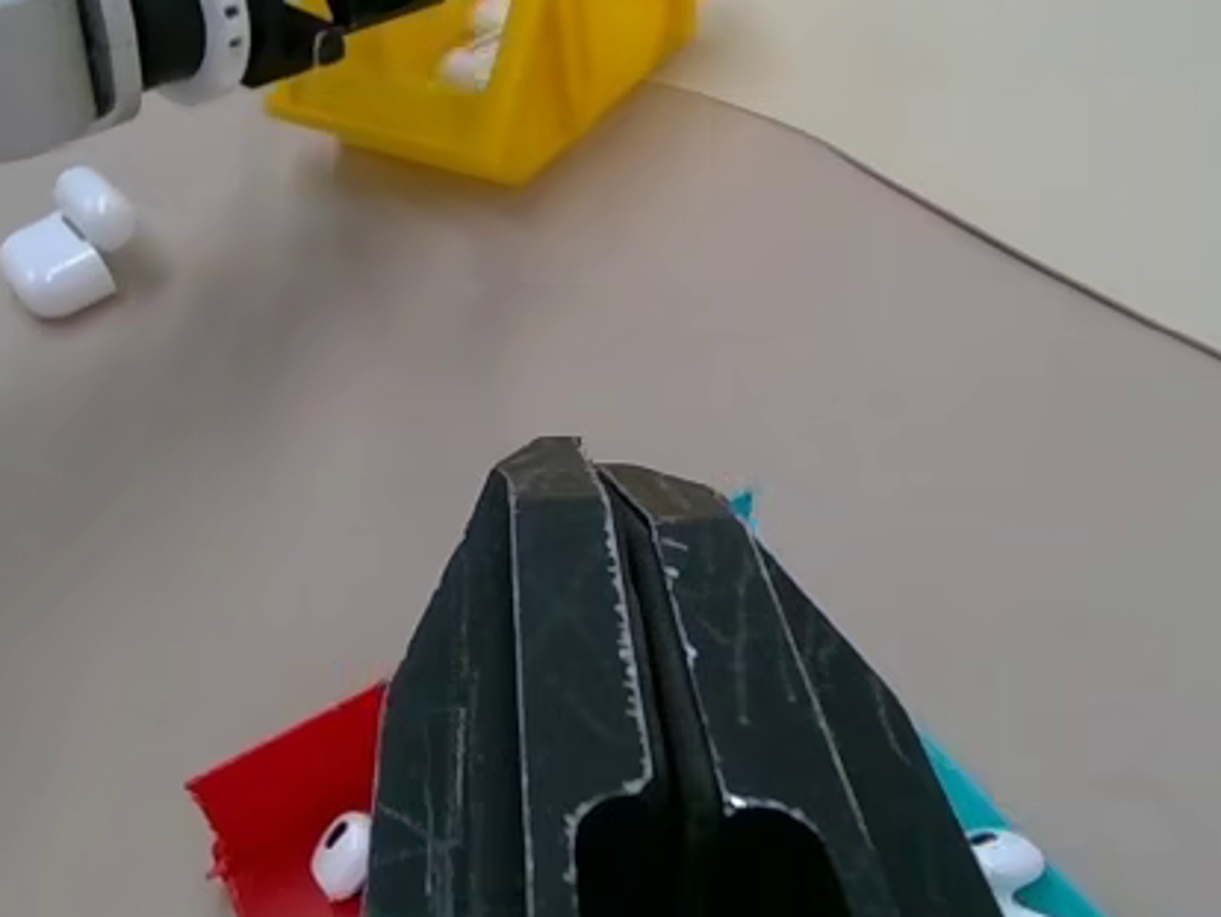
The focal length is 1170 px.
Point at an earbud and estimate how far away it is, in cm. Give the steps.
Location: (340, 859)
Edges: (337, 900), (342, 815)
Size in pixels = √((342 - 337)² + (900 - 815)²) = 85 px
Real size ≈ 1.7 cm
Depth = focal length × real size / size in pixels = 1170 × 1.7 / 85 = 23.4 cm
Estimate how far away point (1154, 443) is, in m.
0.300
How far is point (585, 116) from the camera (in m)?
0.445
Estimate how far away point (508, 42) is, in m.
0.403
